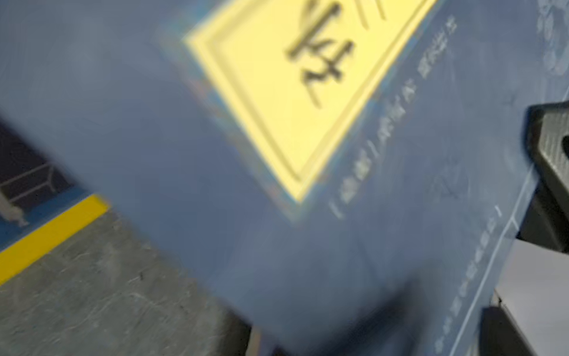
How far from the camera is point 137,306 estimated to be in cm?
33.0

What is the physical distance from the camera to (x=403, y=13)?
0.078 m

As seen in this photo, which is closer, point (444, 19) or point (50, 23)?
point (50, 23)

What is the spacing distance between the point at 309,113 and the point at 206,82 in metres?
0.018

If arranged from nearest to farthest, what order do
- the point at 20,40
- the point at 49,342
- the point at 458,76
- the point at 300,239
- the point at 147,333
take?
the point at 20,40 → the point at 300,239 → the point at 458,76 → the point at 49,342 → the point at 147,333

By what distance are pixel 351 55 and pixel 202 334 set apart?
0.314m

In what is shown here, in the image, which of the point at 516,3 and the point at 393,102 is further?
the point at 516,3

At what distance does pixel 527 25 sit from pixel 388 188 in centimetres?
8.1

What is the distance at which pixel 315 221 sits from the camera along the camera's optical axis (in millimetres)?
74

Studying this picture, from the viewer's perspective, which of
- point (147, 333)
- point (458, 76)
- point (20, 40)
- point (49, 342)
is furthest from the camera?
point (147, 333)

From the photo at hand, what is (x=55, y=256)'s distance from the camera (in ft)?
1.024

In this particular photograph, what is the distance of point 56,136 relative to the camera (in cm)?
5.1

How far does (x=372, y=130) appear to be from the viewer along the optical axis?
0.077 m

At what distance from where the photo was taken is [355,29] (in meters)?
0.069

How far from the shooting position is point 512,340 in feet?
0.248

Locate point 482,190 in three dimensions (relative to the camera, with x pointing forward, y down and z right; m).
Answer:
(0.106, 0.004, 0.056)

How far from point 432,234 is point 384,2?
0.053 m

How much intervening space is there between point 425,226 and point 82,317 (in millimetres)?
272

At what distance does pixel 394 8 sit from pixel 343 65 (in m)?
0.020

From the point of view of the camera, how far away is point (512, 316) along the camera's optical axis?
702mm

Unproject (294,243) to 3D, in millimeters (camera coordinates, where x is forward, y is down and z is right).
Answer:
(73, 10, 2)

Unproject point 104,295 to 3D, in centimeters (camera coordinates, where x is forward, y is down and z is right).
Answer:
(32.0, 6.9, -11.2)

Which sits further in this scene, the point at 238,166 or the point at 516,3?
the point at 516,3
